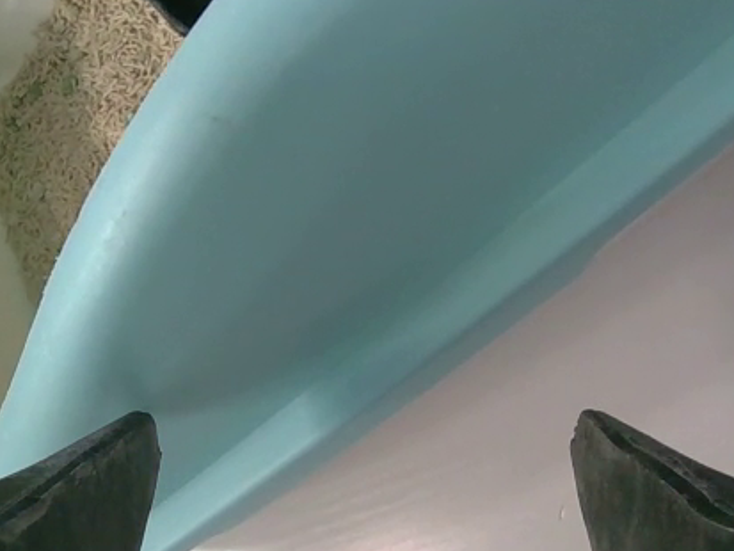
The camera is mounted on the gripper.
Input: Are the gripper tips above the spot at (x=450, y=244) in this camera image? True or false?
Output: false
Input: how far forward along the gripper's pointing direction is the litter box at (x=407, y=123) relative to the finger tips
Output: 2.0 centimetres
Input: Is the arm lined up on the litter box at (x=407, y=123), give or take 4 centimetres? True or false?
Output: false
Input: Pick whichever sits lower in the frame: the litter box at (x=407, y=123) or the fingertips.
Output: the fingertips
